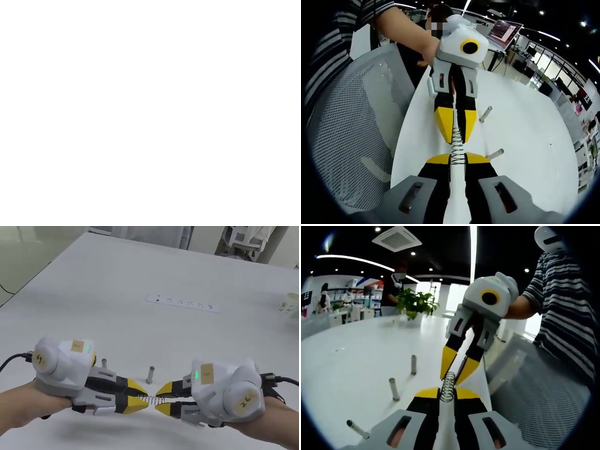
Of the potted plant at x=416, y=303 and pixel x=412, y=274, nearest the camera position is the potted plant at x=416, y=303.
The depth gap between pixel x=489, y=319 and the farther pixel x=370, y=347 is 16.0 cm.
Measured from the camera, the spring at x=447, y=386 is 11.3 cm away.
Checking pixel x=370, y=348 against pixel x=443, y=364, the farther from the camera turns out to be pixel x=370, y=348.
